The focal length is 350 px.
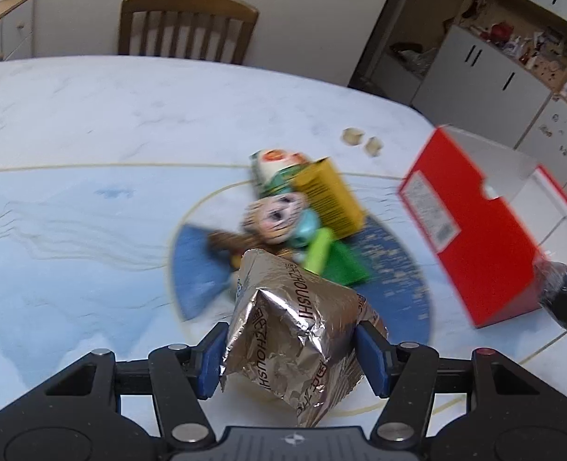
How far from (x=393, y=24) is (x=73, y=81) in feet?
10.21

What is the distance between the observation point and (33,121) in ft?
1.10

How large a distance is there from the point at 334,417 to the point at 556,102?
222.7cm

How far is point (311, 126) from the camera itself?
1.637 ft

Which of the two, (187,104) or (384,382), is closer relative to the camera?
(384,382)

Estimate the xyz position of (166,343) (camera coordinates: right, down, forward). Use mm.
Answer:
(-81, 77, 222)

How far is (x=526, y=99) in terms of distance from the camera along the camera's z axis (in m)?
1.70

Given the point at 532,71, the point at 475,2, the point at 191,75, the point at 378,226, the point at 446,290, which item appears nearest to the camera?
the point at 446,290

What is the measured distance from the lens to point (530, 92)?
1.66m

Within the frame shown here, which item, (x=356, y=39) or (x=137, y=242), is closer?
(x=137, y=242)

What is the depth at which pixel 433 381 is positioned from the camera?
0.08 metres

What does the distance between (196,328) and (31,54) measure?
4.083ft

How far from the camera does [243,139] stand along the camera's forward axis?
0.42 metres

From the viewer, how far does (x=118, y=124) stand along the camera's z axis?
373 mm

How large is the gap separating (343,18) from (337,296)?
1392mm

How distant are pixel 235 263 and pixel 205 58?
1.09m

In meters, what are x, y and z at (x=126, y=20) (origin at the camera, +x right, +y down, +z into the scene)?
(-0.493, -0.660, 0.869)

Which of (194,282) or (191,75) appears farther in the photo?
(191,75)

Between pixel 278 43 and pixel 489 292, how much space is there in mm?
1228

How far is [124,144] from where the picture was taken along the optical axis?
0.35 m

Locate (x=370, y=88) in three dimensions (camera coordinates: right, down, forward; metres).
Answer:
(0.773, -1.287, 2.921)

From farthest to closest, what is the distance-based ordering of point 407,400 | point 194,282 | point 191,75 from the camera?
point 191,75, point 194,282, point 407,400

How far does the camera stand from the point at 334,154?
18.22 inches
